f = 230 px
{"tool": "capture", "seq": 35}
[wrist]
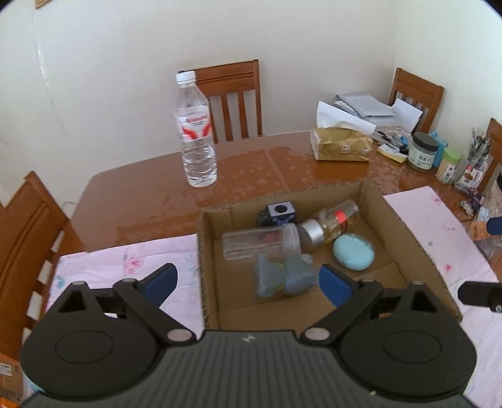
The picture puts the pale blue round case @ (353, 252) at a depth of twenty-eight centimetres.
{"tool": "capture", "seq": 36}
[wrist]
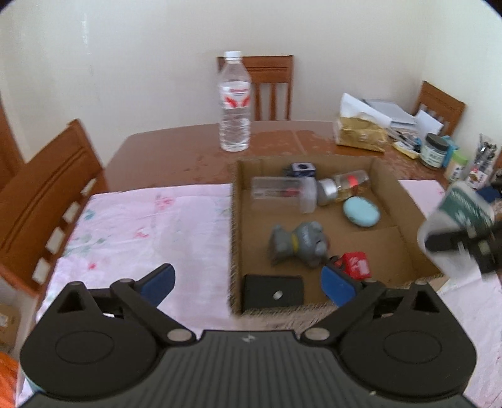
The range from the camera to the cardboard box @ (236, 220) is twenty-seven centimetres.
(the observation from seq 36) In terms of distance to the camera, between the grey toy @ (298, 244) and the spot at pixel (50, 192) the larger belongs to the spot at pixel (50, 192).
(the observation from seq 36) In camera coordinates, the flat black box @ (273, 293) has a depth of twenty-four centimetres.
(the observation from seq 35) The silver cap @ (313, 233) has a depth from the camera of twenty-nine centimetres.
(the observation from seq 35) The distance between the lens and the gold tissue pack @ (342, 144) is forty-six centimetres.
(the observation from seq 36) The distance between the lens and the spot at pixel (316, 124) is sixty-three centimetres.
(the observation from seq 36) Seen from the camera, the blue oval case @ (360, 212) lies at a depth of thirty-two centimetres.
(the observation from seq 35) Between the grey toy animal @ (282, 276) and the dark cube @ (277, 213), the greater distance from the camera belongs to the dark cube.
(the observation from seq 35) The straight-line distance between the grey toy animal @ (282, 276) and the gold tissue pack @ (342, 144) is thirty-five centimetres.
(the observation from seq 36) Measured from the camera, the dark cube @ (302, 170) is thirty-five centimetres away.
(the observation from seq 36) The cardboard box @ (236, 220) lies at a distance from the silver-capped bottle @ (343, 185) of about eighteen centimetres.
